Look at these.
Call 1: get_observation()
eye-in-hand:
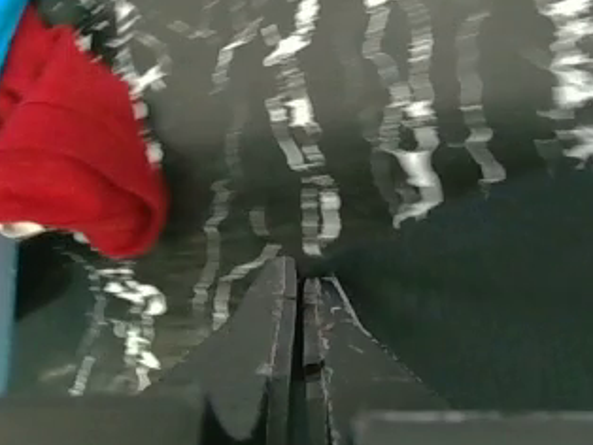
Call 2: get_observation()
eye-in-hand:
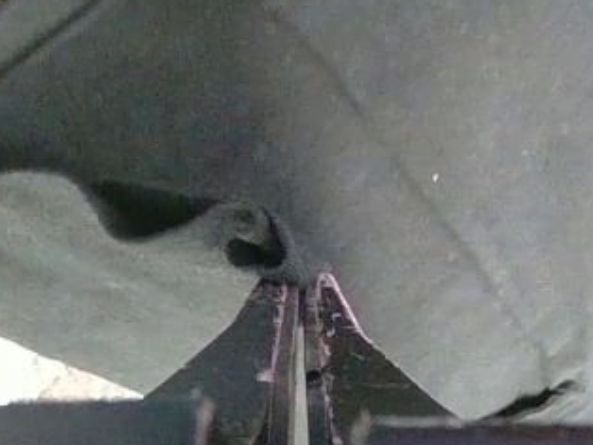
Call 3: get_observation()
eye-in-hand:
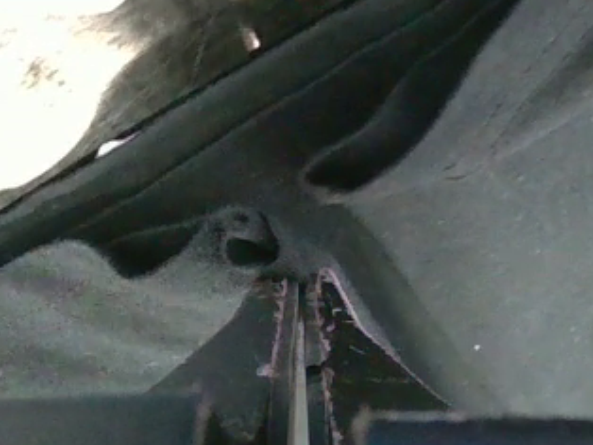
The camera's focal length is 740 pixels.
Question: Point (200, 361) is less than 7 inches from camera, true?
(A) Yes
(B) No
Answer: A

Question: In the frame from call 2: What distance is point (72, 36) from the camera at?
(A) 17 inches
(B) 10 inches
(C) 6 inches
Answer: C

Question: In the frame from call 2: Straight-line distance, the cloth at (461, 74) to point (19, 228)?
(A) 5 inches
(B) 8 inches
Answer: A

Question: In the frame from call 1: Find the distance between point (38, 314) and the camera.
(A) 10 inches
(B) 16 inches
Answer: B

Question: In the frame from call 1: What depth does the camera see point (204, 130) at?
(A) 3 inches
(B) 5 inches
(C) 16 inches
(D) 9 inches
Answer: C

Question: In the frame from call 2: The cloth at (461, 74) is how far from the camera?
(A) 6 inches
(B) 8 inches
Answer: B

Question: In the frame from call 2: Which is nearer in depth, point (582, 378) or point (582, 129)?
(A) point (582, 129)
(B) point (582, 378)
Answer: A

